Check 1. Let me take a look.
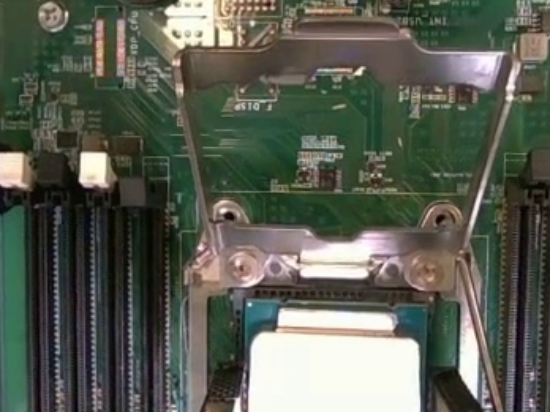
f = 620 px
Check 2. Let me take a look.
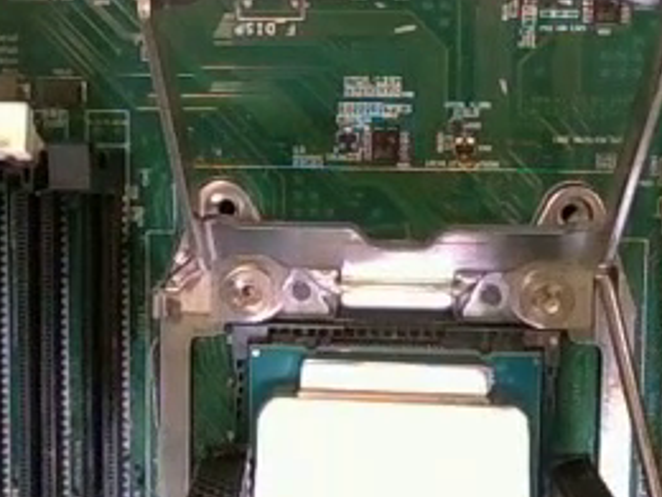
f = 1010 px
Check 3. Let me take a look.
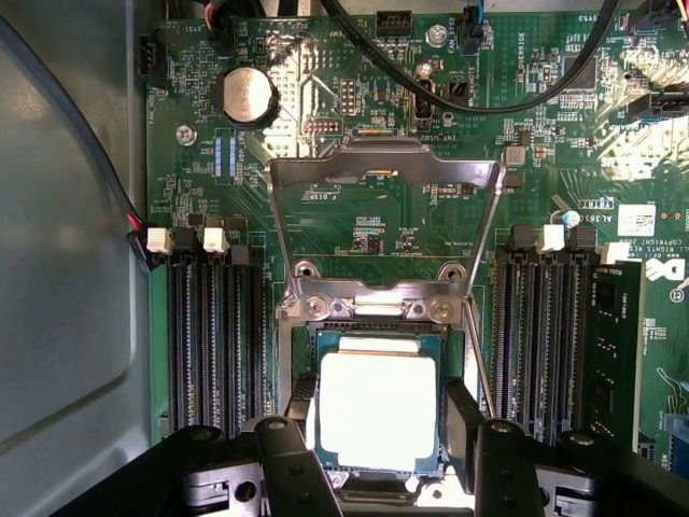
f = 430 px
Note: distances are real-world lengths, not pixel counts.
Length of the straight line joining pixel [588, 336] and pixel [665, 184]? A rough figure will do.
Looks like 6 centimetres.

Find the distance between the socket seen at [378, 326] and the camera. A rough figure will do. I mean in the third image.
Roughly 16 centimetres.

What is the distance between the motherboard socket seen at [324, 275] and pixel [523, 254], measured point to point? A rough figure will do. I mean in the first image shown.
roughly 5 centimetres

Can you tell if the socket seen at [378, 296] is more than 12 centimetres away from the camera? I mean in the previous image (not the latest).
Yes.

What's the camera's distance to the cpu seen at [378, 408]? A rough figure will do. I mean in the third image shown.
Depth: 16 centimetres.

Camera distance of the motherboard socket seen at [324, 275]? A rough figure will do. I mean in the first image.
That's 16 centimetres.

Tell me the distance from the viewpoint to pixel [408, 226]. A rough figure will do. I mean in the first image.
Pixel [408, 226] sits about 16 centimetres away.

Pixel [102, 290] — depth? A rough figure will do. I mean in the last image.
Estimated at 14 centimetres.

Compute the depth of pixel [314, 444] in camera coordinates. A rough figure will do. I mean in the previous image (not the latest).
Depth: 16 centimetres.

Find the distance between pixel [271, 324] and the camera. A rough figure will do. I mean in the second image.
The depth is 16 centimetres.

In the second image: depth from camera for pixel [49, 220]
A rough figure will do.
Depth: 16 centimetres.

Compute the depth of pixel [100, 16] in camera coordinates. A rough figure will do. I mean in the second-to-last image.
The camera is 16 centimetres from pixel [100, 16].

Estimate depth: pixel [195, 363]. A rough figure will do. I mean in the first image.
Close to 17 centimetres.

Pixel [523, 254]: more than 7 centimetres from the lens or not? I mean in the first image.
Yes.

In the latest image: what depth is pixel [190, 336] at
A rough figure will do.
Estimated at 17 centimetres.

